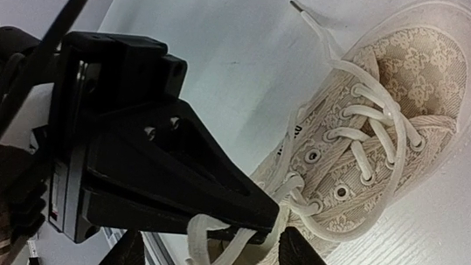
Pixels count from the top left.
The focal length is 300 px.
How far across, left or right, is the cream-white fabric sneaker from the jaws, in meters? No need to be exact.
right 0.08
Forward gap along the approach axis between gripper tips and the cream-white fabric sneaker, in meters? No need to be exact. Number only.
0.06
